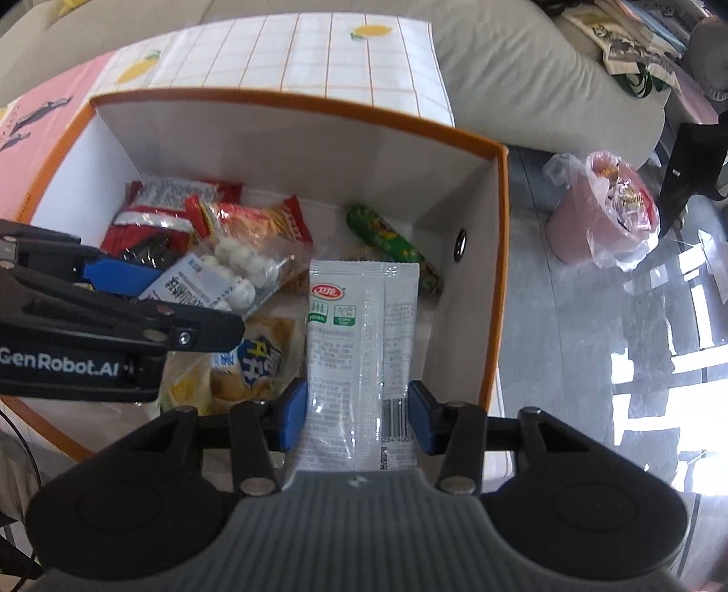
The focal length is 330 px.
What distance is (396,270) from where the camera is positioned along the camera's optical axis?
0.533 ft

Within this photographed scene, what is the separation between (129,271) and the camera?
15.2 cm

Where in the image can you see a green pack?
[391, 246]

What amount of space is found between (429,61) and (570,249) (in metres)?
0.531

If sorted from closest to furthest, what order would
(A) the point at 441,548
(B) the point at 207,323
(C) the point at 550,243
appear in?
(A) the point at 441,548, (B) the point at 207,323, (C) the point at 550,243

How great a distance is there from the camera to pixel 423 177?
20.7cm

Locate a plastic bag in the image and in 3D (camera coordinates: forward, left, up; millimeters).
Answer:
(605, 210), at (512, -477, 187)

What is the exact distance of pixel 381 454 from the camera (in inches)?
5.00

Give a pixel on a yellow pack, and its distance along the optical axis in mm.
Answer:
(246,360), 187 mm

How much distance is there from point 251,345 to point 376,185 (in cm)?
13.5

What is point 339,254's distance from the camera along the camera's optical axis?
257 mm

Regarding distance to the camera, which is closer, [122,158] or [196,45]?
[122,158]

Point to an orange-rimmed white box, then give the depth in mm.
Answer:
(291, 98), 162 mm

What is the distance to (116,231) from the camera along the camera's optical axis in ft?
0.753

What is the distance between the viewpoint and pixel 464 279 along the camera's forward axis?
19.6 centimetres

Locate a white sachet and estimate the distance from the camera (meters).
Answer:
(360,346), 0.142 meters

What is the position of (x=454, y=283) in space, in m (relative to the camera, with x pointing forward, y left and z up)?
(0.217, -0.062, 0.016)

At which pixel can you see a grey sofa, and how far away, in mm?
(523,73), 468 mm

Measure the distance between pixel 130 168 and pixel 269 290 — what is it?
0.205 meters

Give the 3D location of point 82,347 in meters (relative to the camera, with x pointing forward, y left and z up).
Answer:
(0.068, 0.073, -0.011)

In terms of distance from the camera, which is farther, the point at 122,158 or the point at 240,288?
the point at 122,158

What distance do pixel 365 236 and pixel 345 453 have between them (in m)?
0.168

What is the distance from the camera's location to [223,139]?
204mm
